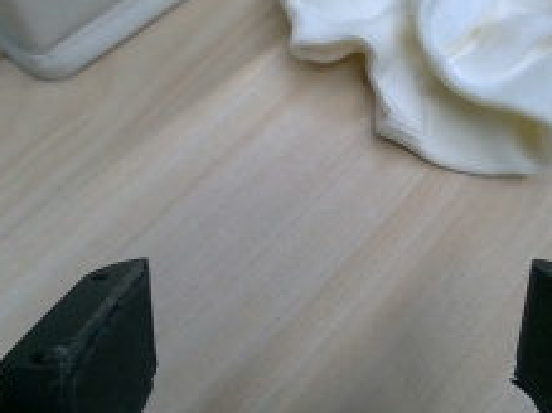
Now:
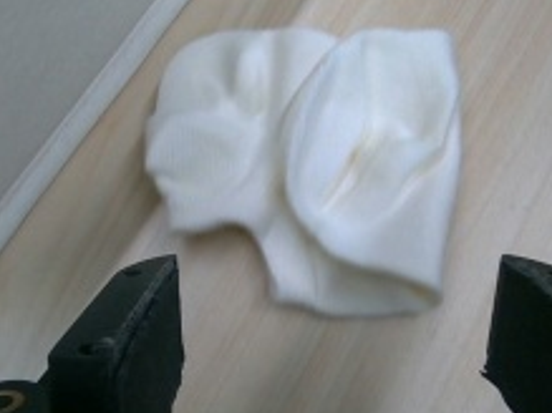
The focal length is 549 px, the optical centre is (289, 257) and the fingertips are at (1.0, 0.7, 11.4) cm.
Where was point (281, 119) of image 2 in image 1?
out of view
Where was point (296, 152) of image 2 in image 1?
[428, 2]
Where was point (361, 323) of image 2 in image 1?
[464, 177]
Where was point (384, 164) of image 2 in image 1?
[509, 36]
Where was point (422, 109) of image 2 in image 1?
out of view
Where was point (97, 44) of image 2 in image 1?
out of view
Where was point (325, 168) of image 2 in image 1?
[453, 23]
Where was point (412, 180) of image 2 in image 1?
[534, 53]
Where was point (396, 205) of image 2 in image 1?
[518, 69]
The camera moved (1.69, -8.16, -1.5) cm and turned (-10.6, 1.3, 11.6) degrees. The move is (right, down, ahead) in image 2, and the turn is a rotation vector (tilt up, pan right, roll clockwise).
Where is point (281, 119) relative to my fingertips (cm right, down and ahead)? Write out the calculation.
In image 1: out of view, so can't triangulate
Estimated depth: about 17.7 cm
Right of the camera = (x - centre x) * depth / focal length = (281 - 289) * 17.7 / 549 = -0.3 cm
Down from the camera = (y - centre y) * depth / focal length = (119 - 257) * 17.7 / 549 = -4.4 cm
Offset = (right, down, depth) - fingertips = (-0.3, -4.4, 17.7) - (1.0, 0.7, 11.4) = (-1.3, -5.1, 6.3) cm
Between the fingers? no
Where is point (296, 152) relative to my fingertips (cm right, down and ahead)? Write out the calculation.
In image 1: (428, 2)
Lens distortion: small
Without the rotation = (428, 2) rotated by (10.6, -1.3, -11.6) degrees = (359, -158)
Disparity in y = -158 - 152 = -310 px
Pixels from centre = -158 - 257 = -415 px
Depth = (focal length * move down - pixels from centre * move ahead) / disparity = (549 * (-8.16) - (-415) * (-1.5)) / (-310) = (-4479.84 - 622.5) / (-310) = -5102.34 / (-310) = 16.5 cm
Right of the camera = (x - centre x) * depth / focal length = (296 - 289) * 16.5 / 549 = 0.2 cm
Down from the camera = (y - centre y) * depth / focal length = (152 - 257) * 16.5 / 549 = -3.2 cm
Offset = (right, down, depth) - fingertips = (0.2, -3.2, 16.5) - (1.0, 0.7, 11.4) = (-0.8, -3.9, 5.1) cm
Between the fingers? no
